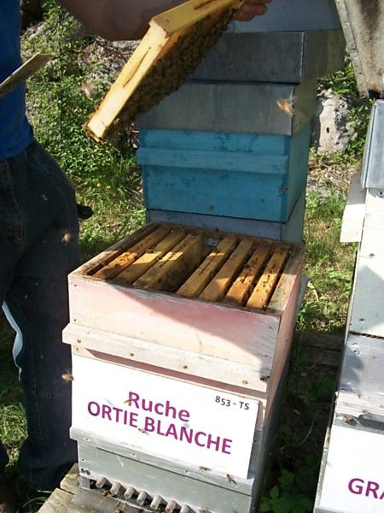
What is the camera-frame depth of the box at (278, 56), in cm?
129.0
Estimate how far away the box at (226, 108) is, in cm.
124.0
